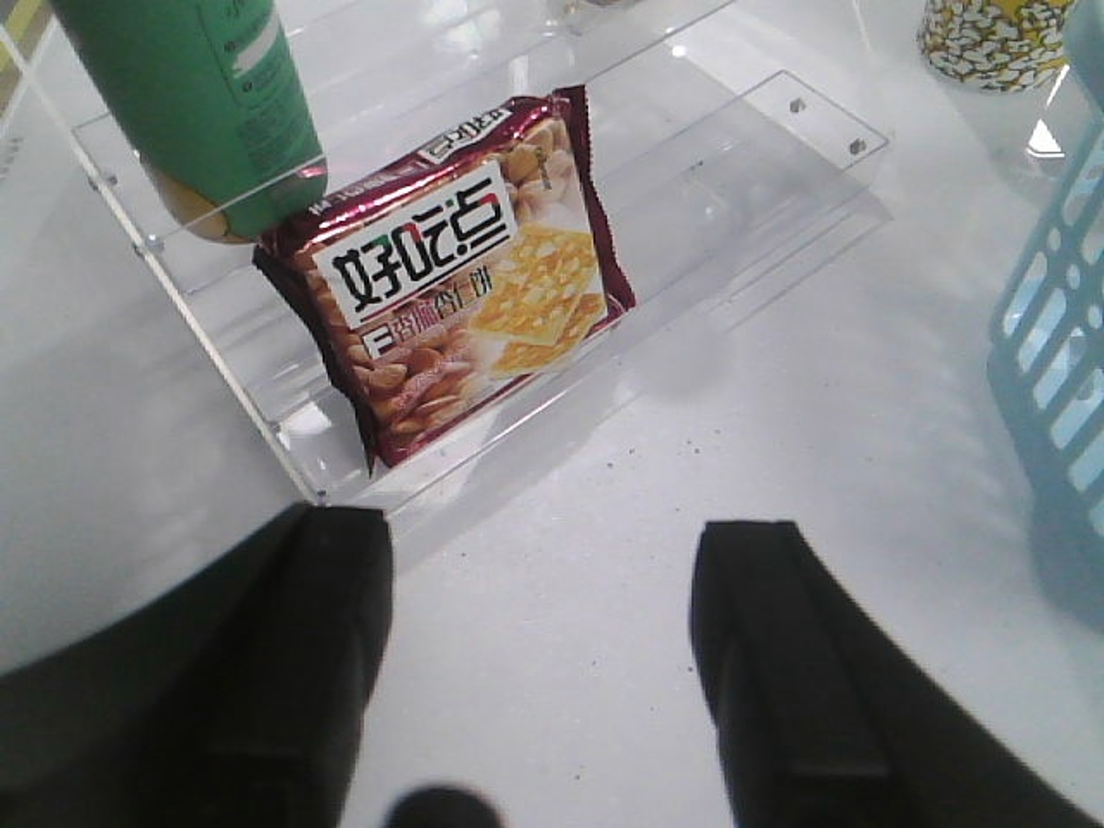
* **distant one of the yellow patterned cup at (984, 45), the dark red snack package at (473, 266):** yellow patterned cup
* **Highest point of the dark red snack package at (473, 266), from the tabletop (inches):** 5.0
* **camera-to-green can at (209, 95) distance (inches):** 11.0
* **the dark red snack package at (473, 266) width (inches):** 5.3
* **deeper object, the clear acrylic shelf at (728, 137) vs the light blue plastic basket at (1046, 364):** clear acrylic shelf
